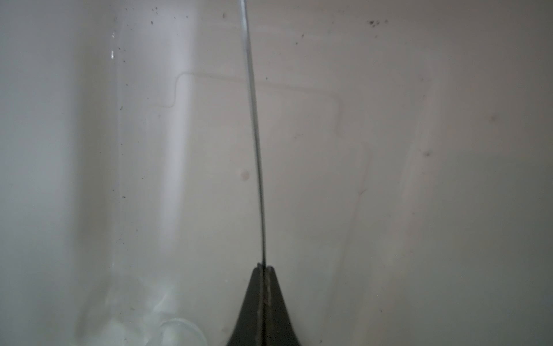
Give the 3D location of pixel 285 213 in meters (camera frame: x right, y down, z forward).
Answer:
(0.012, 0.026, 0.117)

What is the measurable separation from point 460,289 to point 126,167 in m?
0.213

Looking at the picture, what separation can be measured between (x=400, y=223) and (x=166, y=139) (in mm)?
146

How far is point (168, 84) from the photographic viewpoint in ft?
0.378

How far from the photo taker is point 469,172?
9.7cm

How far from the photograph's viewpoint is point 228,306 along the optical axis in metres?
0.137

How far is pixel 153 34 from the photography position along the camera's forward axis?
4.38 inches

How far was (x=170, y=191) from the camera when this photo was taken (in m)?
0.128

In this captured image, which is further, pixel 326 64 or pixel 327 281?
pixel 327 281

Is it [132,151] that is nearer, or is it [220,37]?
[220,37]

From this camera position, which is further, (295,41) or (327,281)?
(327,281)

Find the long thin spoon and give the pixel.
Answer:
[255,134]

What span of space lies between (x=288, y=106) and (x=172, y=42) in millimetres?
74

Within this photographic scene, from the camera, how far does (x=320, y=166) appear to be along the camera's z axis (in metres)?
0.108

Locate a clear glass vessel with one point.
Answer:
(179, 328)

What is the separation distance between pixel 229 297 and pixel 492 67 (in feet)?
0.614

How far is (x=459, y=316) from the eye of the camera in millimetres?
112

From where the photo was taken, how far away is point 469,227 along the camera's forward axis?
0.102 meters

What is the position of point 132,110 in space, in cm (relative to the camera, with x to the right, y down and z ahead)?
(-8.3, -3.3, 12.1)
